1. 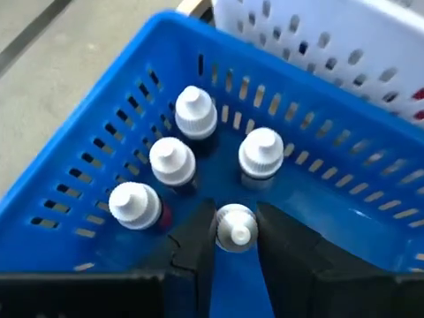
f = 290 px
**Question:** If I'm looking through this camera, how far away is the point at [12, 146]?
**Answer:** 1065mm

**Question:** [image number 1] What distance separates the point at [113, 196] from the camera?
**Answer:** 98mm

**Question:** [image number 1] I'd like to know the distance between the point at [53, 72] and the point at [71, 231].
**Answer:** 1256mm

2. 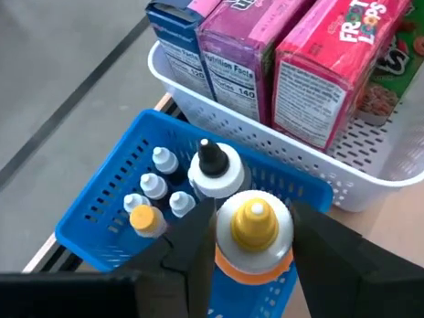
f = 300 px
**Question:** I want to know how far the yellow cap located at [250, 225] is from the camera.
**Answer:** 88mm

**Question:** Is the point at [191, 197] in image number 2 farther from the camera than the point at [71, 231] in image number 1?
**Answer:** Yes

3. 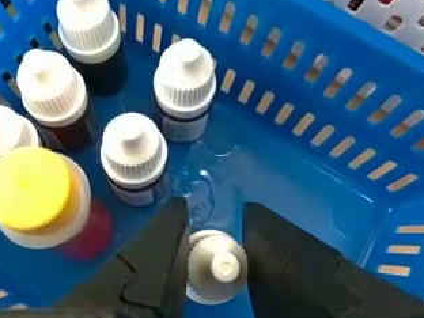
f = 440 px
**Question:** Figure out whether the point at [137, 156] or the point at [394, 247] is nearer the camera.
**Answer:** The point at [137, 156]

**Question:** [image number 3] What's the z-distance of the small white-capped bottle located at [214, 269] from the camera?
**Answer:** 97mm

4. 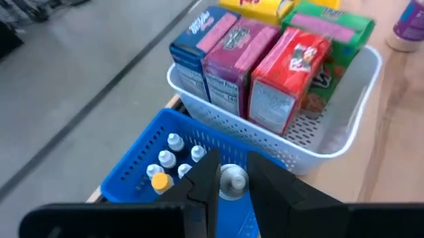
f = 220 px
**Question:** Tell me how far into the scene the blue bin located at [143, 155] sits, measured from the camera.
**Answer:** 241mm

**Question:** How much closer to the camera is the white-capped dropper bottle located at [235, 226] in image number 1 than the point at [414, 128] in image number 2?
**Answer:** 121mm

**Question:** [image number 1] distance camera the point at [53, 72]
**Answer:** 1153mm

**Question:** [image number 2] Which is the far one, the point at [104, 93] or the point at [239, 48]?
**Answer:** The point at [104, 93]

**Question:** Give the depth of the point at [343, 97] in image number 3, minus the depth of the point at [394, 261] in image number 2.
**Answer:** 64mm

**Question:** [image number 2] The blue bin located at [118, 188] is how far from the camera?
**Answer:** 228mm

